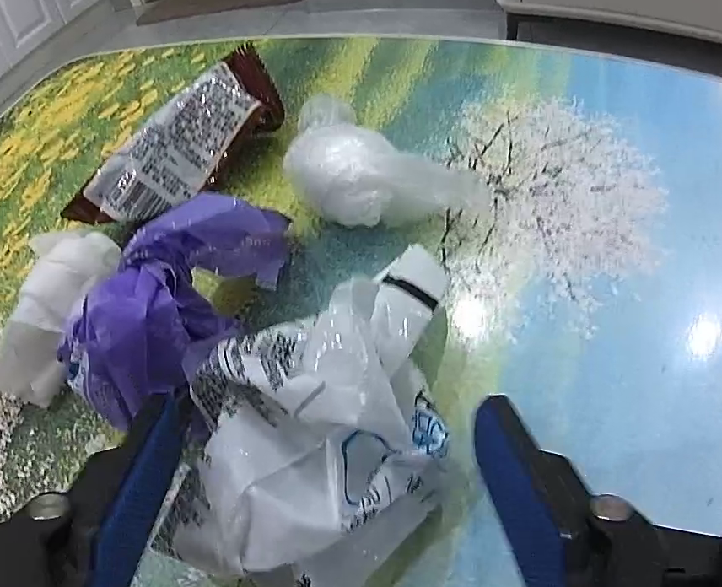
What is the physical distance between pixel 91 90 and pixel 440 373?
1.053 ft

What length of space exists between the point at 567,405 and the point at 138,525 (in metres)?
0.11

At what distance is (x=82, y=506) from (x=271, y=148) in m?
0.19

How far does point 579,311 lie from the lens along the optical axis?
15.4 cm

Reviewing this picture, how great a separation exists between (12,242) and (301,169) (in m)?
0.16

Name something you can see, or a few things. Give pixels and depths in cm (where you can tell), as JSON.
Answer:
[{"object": "clear bag", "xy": [358, 175]}, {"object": "brown snack wrapper", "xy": [181, 149], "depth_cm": 20.1}, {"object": "purple bag", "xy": [156, 318], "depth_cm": 12.1}, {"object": "crumpled white plastic bag", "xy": [316, 444], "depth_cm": 10.0}]

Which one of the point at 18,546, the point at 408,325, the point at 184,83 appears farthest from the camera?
the point at 184,83

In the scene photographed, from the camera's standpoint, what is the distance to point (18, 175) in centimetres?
26.2

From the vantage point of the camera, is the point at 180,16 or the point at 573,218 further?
the point at 180,16

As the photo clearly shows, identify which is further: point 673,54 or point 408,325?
point 673,54

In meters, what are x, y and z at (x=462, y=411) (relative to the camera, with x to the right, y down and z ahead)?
(0.028, 0.033, 0.141)

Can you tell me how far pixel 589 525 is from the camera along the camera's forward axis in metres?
0.07

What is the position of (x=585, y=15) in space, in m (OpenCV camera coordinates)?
(0.552, -0.654, 1.038)

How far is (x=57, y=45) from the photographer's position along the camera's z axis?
1.75 meters

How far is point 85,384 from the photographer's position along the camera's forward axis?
0.12 metres

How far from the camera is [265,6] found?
5.328ft

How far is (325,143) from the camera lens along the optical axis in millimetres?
172

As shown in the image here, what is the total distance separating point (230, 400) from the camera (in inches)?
4.29
